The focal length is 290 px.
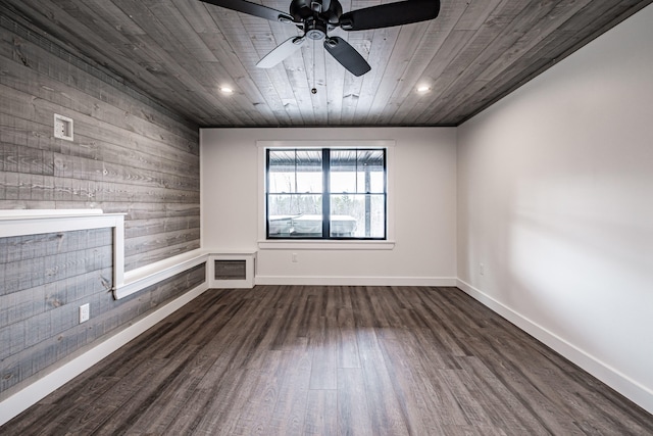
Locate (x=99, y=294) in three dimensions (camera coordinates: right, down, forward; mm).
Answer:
(-1851, 624, 2342)

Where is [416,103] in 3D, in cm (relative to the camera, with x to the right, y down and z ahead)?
(108, -137, 345)

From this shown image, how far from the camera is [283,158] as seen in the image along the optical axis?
457cm

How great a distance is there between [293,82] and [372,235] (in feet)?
8.40

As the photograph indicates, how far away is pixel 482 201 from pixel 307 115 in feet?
8.33

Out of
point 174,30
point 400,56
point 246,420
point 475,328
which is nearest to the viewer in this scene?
point 246,420

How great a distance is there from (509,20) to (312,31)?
4.37 ft

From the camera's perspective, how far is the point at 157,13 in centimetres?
183

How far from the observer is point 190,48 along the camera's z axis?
223 centimetres

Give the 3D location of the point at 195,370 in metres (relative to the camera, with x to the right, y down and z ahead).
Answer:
(-0.99, 1.14, 2.16)

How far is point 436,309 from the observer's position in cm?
341

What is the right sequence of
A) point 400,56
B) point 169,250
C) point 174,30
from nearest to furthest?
point 174,30 < point 400,56 < point 169,250

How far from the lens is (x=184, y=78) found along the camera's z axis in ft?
8.92

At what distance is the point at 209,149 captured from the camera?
4.42m

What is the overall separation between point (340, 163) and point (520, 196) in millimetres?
2480

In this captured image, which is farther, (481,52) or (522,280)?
(522,280)

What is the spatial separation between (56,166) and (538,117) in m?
4.00

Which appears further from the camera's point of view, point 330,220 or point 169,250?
point 330,220

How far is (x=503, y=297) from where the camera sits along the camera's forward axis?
3.22 meters

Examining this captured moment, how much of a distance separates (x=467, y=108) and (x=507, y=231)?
1.60m

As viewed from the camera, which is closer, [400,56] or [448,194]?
[400,56]

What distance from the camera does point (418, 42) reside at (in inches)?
84.5

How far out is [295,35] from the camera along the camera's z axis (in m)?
2.09
